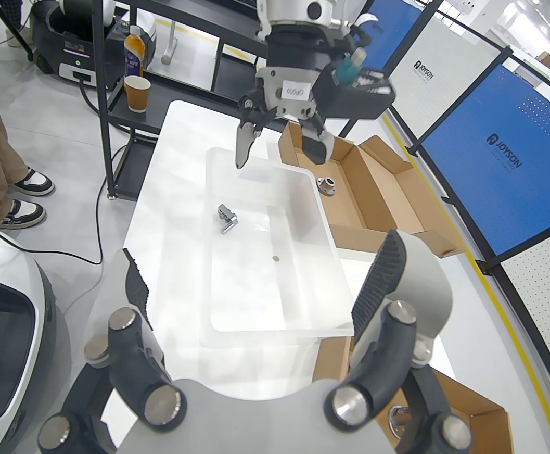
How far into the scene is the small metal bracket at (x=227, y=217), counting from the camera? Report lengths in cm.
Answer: Around 41.3 cm
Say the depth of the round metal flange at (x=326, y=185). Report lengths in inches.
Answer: Around 22.9 in
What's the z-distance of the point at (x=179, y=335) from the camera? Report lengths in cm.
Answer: Around 29.9 cm
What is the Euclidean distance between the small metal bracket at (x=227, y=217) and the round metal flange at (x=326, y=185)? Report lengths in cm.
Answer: Around 27.2 cm
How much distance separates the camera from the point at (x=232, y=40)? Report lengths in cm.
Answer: Around 60.8 cm
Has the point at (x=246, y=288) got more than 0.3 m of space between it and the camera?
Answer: Yes
